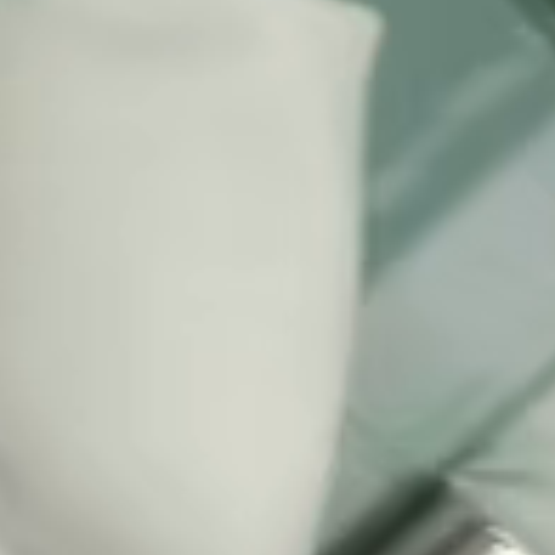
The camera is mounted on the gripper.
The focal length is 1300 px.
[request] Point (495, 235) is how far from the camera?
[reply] Around 365mm.
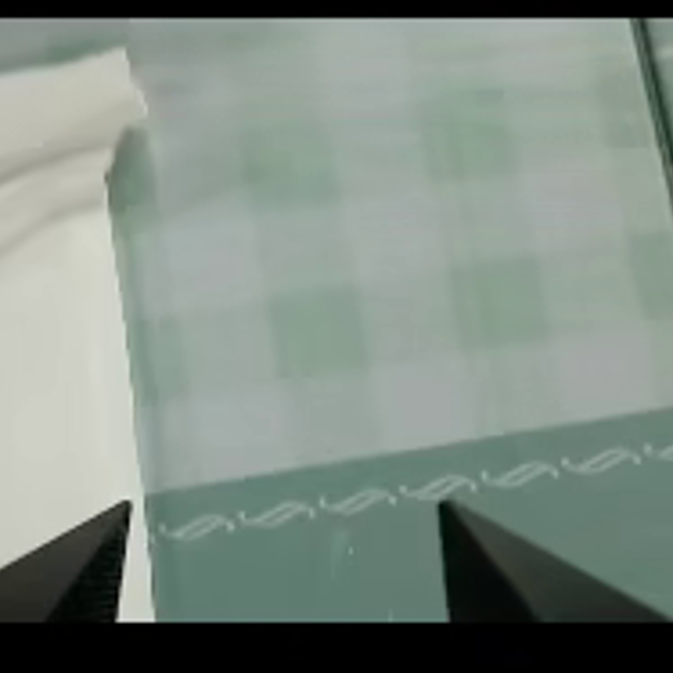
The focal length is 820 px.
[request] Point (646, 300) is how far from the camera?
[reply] Around 375mm.
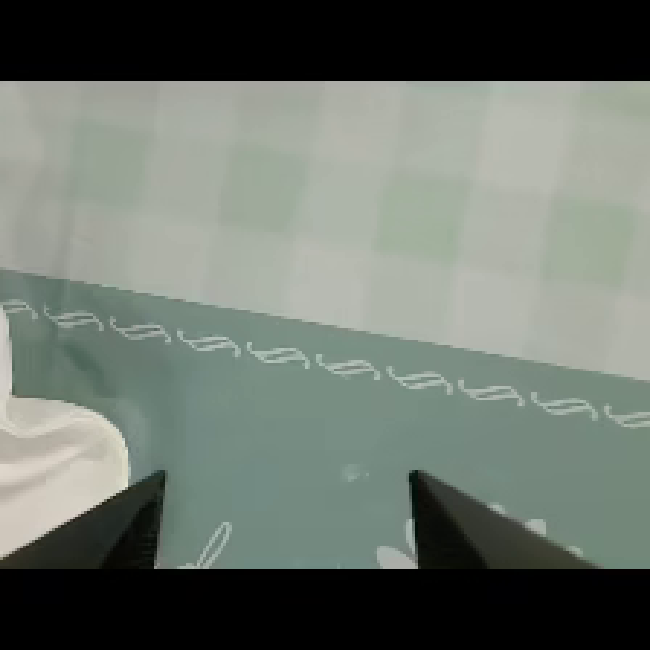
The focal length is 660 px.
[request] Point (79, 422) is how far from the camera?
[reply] Around 335mm.
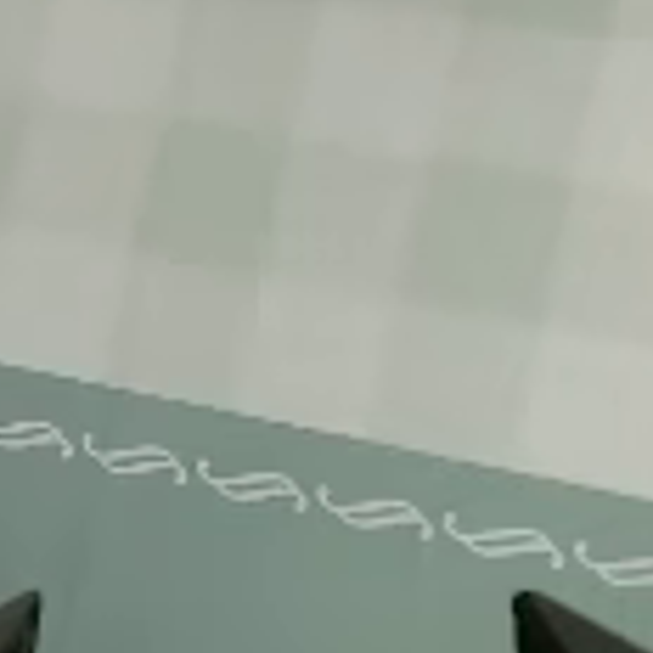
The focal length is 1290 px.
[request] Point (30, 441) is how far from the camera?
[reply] Around 367mm.
